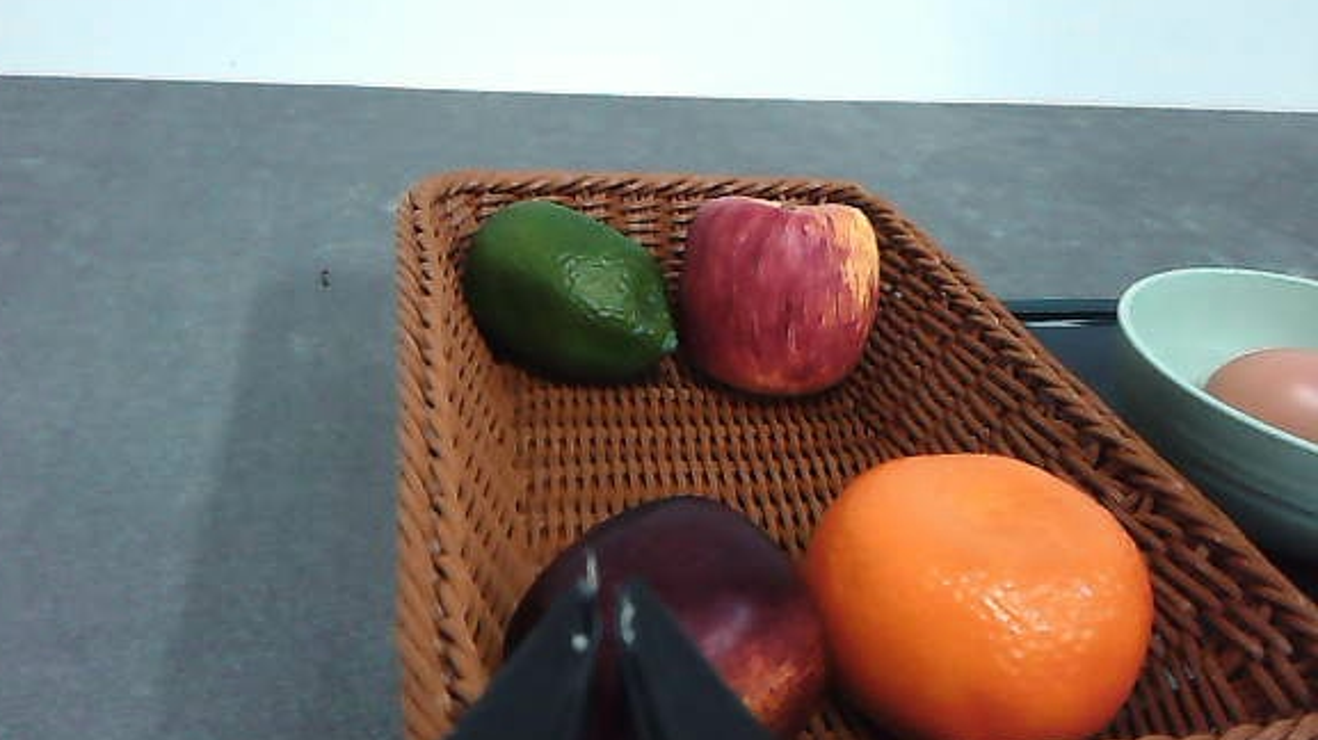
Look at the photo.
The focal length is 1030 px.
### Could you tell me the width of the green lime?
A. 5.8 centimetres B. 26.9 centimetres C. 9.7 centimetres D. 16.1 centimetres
A.

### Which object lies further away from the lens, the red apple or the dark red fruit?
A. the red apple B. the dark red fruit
A.

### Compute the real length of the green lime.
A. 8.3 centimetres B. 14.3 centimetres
A.

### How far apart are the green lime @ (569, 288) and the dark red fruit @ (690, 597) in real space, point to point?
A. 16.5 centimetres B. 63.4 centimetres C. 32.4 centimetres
A.

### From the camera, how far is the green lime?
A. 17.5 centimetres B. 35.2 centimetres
B.

